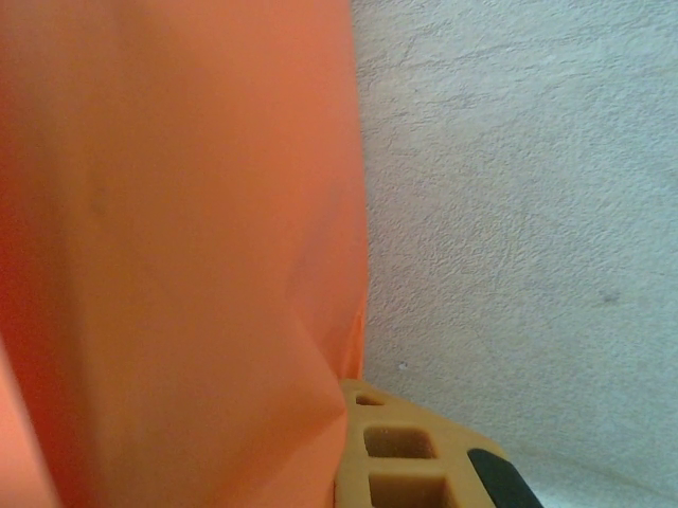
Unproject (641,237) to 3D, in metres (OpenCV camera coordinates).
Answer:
(0.054, -0.002, 0.074)

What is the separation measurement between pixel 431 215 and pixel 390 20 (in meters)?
0.039

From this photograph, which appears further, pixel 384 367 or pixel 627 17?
pixel 384 367

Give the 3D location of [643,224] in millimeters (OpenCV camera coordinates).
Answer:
(54, -5, 73)

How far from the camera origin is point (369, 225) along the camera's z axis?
0.288 feet

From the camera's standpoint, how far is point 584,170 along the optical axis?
0.075m

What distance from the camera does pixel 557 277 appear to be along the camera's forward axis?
7.9cm

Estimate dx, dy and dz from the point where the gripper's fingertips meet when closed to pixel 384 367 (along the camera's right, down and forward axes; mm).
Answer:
(10, -8, -2)

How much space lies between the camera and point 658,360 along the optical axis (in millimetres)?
76

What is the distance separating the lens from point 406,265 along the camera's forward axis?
0.087 meters

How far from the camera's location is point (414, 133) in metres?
0.082

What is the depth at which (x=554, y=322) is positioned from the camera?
80 mm

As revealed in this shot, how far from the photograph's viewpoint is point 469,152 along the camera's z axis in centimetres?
8.0

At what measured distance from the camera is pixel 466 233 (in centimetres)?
8.3

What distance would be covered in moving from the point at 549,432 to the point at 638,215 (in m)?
0.046

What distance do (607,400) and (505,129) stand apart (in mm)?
56

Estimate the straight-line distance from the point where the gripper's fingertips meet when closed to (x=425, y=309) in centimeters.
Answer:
2.9

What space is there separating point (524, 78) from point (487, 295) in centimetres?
4.1

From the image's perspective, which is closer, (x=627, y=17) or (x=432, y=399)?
(x=627, y=17)

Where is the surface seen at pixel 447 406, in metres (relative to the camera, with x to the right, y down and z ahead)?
(0.024, 0.033, 0.089)
